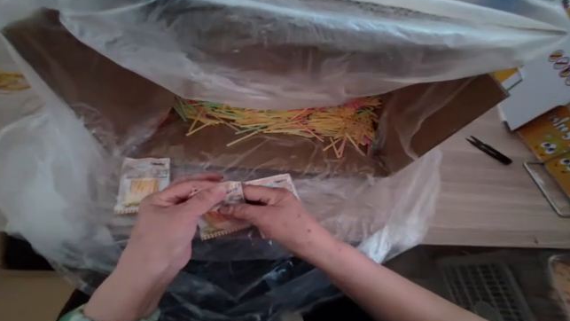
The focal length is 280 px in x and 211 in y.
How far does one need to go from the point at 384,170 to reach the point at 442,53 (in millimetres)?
310

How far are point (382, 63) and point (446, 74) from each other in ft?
0.21

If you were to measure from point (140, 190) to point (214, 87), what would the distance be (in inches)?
10.90

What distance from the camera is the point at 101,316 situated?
0.22 meters

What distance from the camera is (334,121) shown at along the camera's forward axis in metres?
0.50

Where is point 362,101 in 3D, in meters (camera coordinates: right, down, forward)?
(0.144, -0.145, 0.501)

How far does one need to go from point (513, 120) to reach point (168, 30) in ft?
2.47

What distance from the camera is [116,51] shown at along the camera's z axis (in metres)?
0.15

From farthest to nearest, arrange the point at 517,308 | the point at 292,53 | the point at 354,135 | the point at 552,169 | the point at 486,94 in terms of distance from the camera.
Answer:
the point at 517,308 → the point at 552,169 → the point at 354,135 → the point at 486,94 → the point at 292,53

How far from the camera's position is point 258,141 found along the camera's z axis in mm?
448

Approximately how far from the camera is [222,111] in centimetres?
48.6

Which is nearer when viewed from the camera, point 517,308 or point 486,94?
point 486,94

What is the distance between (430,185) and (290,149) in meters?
0.23

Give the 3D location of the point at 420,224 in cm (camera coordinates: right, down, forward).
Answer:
(19.6, 12.2, 39.6)

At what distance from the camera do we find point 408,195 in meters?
0.40

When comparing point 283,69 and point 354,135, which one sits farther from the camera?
point 354,135

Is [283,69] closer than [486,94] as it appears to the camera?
Yes

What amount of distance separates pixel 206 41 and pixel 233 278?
41.8 centimetres

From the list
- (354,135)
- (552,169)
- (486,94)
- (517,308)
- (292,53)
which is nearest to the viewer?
(292,53)

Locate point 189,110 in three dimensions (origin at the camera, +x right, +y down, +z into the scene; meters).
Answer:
(-0.161, -0.113, 0.471)

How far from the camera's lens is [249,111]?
500 mm

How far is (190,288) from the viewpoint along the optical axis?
375mm

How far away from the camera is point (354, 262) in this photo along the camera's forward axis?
0.28 meters
